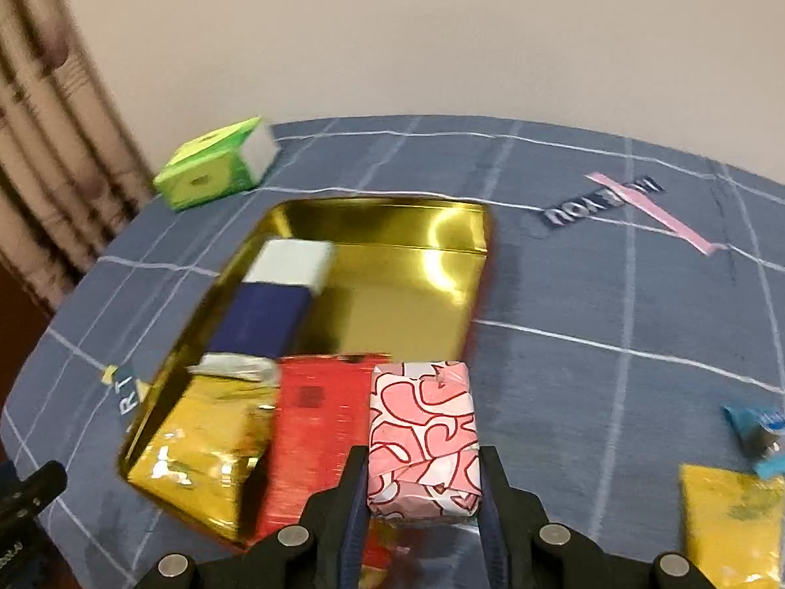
Prompt: In image pixels, stepping by dx = x of the yellow pouch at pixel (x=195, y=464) minus x of the pink-and-white patterned pack moves you which way, left or right?
Response: left

Prompt: To centre the yellow pouch in the shot, which way should the camera pan, right or left?
Response: left

Prompt: A shout from the camera bounces off each object. Which of the pink-and-white patterned pack or the yellow pouch sends its echo back quicker?
Response: the pink-and-white patterned pack

